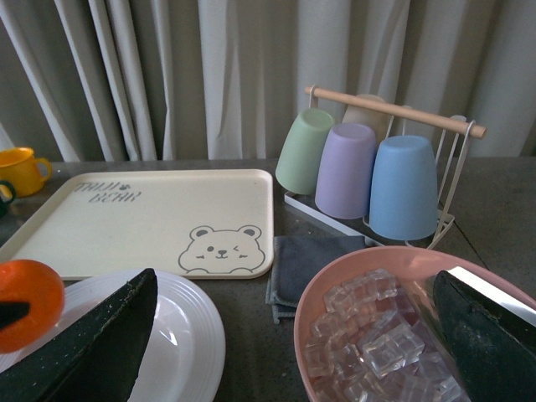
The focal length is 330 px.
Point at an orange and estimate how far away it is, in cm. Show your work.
Location: (28, 280)
Edge pixels: (32, 260), (32, 341)
Span in the image = 341 - 260 = 81 px
True span ≈ 6.7 cm
Distance from the camera = focal length · true span / span in the image = 330 · 6.7 / 81 = 27.3 cm
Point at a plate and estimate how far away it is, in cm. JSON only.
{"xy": [181, 368], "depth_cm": 30.7}
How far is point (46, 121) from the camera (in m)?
0.666
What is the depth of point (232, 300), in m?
0.387
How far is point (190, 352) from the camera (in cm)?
30.9
